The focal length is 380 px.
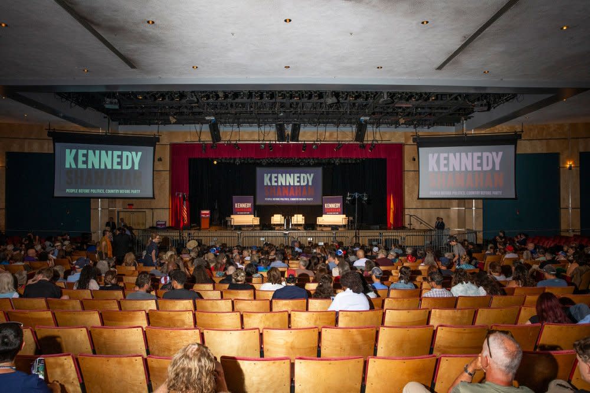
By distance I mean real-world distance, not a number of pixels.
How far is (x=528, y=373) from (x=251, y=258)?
6.99 m

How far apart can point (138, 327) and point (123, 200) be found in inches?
630

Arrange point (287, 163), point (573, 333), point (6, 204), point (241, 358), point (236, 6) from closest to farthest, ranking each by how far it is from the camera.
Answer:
point (241, 358) → point (573, 333) → point (236, 6) → point (6, 204) → point (287, 163)

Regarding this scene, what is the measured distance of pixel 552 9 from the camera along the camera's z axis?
608 centimetres

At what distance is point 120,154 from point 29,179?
803 centimetres

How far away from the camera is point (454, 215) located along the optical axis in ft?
60.2

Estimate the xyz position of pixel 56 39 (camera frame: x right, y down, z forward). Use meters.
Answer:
(-4.56, -3.01, 7.25)

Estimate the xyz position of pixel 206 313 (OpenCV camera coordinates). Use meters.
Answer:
(-0.97, 1.28, 4.15)

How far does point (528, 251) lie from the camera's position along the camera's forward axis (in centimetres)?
901

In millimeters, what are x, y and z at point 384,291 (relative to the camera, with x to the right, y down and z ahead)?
(1438, 1523, 6098)

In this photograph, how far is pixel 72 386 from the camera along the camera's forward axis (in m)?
2.90

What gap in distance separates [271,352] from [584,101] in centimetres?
1412

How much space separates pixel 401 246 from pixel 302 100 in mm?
5894

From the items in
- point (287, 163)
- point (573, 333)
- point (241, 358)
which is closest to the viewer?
point (241, 358)

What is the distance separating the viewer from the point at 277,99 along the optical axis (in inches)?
495

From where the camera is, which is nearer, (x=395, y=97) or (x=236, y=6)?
(x=236, y=6)

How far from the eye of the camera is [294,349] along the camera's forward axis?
3.52 metres

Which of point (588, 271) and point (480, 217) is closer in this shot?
point (588, 271)

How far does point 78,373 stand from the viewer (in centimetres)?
290

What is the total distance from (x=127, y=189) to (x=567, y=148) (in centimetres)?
1819

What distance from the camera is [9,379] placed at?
2.19 m

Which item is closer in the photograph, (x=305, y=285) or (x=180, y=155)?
(x=305, y=285)

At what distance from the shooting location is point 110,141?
466 inches
